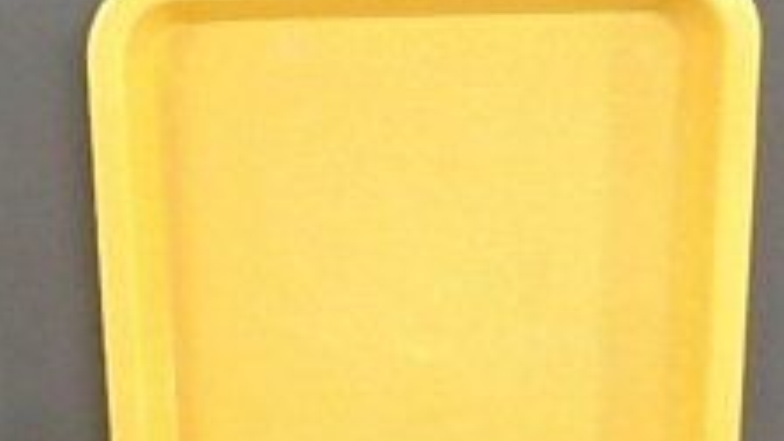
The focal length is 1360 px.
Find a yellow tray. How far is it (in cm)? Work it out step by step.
Position in the image: (425, 201)
Edge pixels: (105, 351), (742, 335)
Apparent span = sqrt((742 - 105)^2 + (351 - 335)^2) = 637 px
True span: about 26.4 cm
Depth = focal length * true span / apparent span = 1360 * 26.4 / 637 = 56.4 cm
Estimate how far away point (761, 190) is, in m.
0.573
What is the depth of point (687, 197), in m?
0.566
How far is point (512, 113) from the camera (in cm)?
56.5
